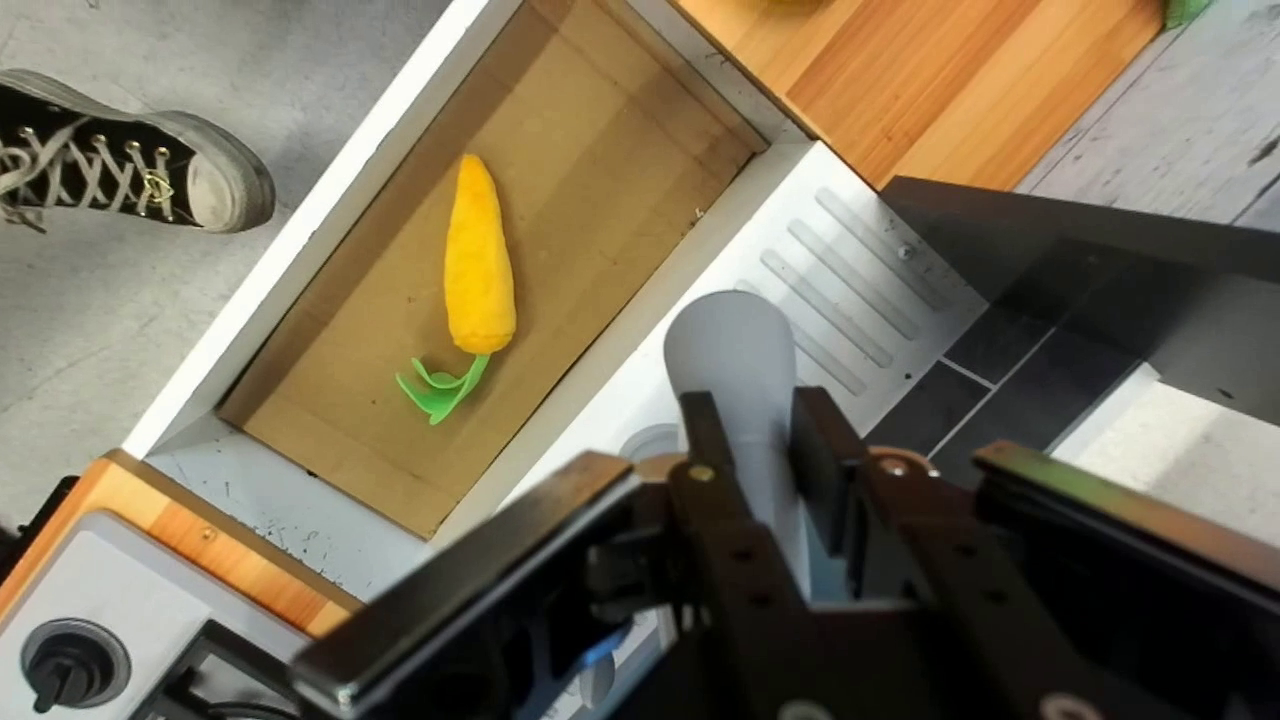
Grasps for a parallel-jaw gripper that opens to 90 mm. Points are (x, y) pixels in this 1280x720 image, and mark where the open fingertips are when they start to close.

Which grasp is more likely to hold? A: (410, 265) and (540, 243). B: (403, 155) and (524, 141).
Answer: A

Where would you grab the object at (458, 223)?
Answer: [[428, 273], [531, 268]]

